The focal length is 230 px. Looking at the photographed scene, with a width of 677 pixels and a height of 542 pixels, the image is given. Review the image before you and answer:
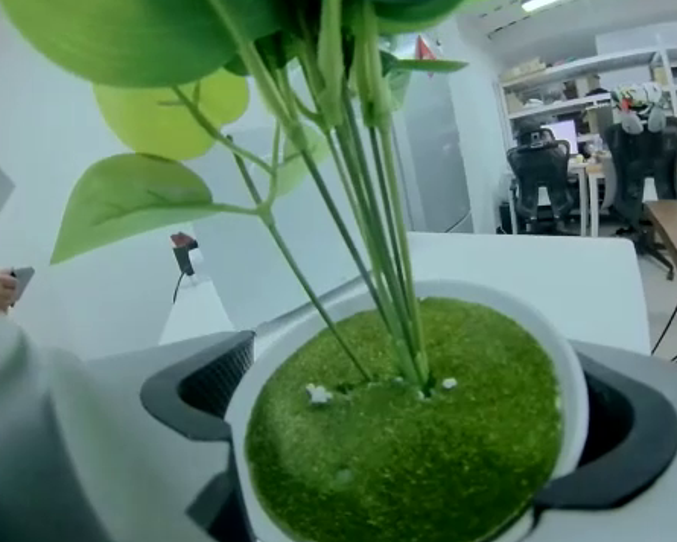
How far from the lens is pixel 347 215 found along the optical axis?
324 millimetres

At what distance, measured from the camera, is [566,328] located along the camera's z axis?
5.31 inches

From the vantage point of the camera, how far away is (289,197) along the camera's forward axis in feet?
0.912

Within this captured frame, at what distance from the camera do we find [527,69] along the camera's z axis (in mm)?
1298

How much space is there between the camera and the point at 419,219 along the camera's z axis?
695mm

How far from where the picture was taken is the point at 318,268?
32.0cm

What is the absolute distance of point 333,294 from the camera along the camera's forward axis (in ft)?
1.154

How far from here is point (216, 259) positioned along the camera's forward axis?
26.3 centimetres
